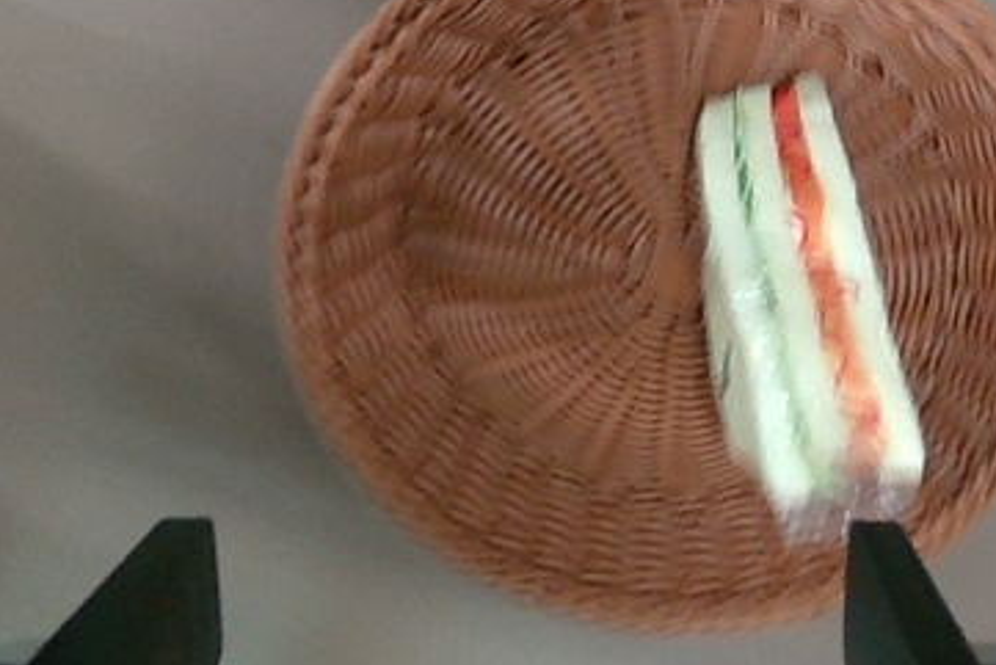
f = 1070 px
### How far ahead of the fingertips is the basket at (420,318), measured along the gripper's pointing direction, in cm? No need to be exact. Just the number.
28

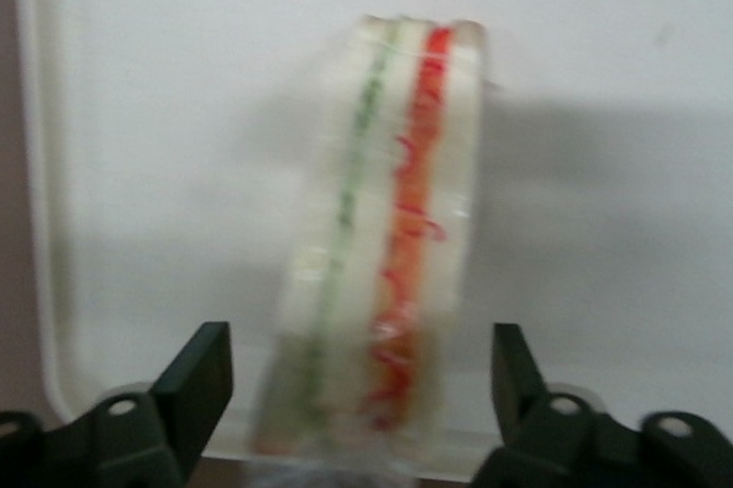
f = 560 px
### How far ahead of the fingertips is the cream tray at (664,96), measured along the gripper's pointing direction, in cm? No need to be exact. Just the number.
7

